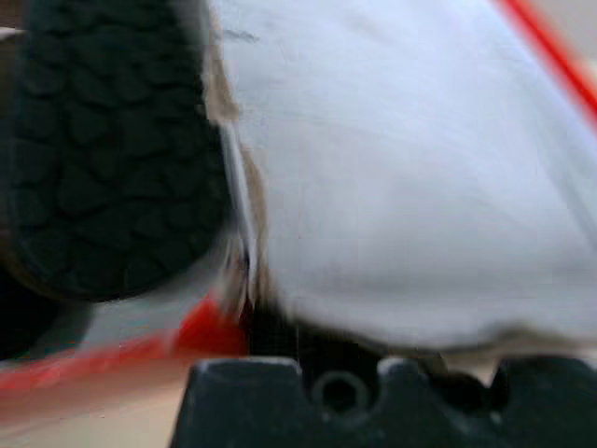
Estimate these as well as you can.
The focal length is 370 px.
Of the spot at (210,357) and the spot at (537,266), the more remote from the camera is the spot at (537,266).
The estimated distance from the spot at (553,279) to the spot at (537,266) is 0.2 inches.
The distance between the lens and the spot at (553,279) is 4.4 inches.
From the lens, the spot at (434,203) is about 4.7 inches away.
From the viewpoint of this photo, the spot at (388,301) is 4.0 inches away.
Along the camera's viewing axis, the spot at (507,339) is 3.7 inches out.
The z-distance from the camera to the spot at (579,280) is 4.4 inches.
